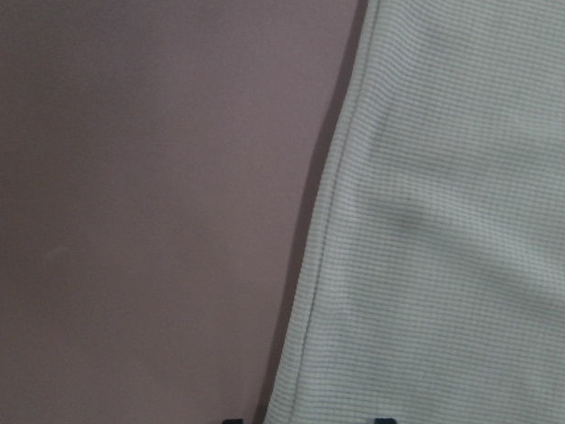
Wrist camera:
The real-world distance between point (241, 143) and point (217, 70) is approximately 1.1in.
Point (108, 391) lies at a distance from point (332, 47) of about 5.7in.
Judging by eye, point (332, 47) is 6.0in from the camera.
The straight-line distance between point (419, 135) and point (323, 365) is 3.5in.
